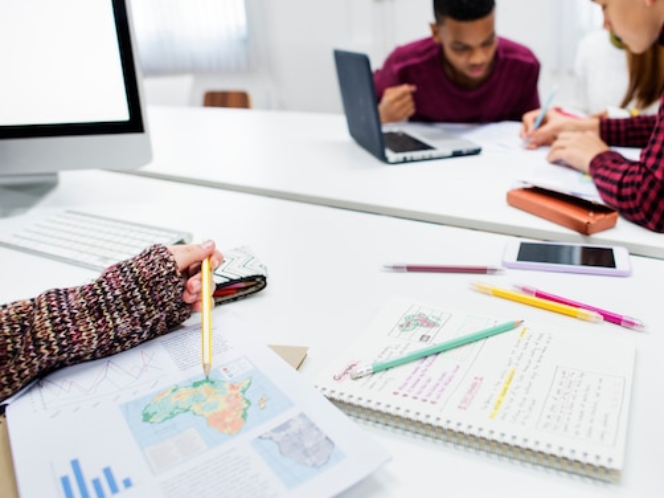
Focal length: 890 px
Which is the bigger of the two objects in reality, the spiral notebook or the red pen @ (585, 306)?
the spiral notebook

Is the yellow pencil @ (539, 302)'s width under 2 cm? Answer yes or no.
yes

